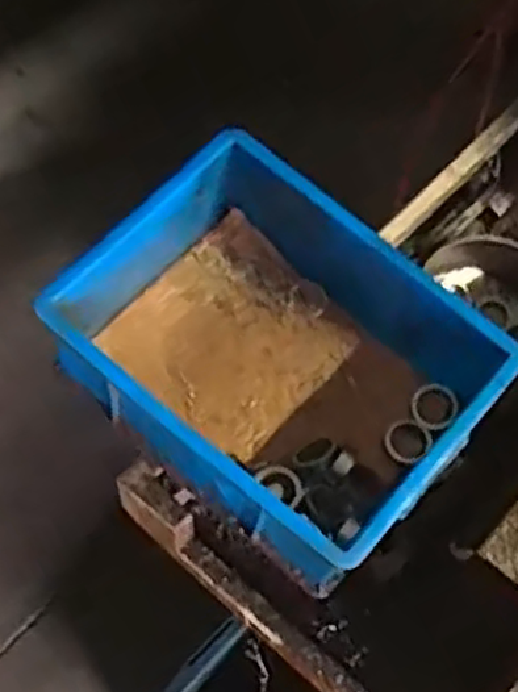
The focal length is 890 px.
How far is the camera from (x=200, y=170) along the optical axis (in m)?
0.83

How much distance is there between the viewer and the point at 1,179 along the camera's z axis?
6.554ft

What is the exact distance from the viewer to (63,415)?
1704 millimetres

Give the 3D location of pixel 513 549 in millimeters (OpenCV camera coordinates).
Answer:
(199, 160, 678)

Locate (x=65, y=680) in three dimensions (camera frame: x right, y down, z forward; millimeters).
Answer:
(-325, 559, 1423)

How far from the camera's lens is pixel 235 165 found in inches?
33.94

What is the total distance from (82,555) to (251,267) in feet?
2.75

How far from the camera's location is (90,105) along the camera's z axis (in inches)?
81.85

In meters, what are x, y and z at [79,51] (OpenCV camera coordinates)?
(-0.403, -0.643, 2.129)

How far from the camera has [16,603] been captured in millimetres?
1505

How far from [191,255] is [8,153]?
4.125ft

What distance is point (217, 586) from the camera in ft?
2.73

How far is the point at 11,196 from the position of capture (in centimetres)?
198.0

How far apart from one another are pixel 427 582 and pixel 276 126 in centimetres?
127.7

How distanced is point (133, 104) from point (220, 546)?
139.8 centimetres

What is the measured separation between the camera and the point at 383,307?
2.822 ft

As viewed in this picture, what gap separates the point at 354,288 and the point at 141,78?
135.7 cm

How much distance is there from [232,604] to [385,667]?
165 mm
